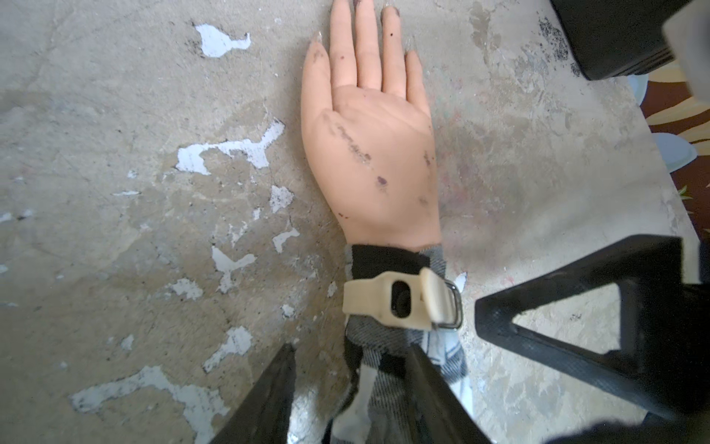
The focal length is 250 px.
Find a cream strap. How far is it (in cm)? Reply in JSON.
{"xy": [437, 312], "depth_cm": 10.0}
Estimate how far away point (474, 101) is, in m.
0.231
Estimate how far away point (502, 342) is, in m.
0.111
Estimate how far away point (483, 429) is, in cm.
16.9
